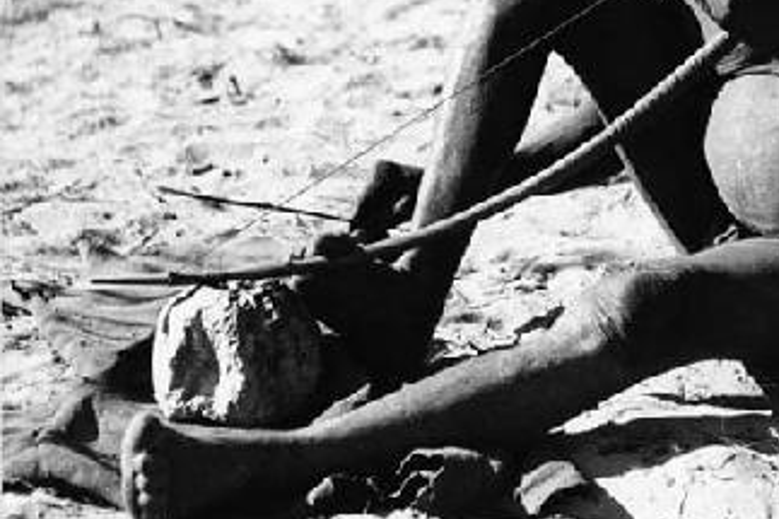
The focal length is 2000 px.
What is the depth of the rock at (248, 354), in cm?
322.9
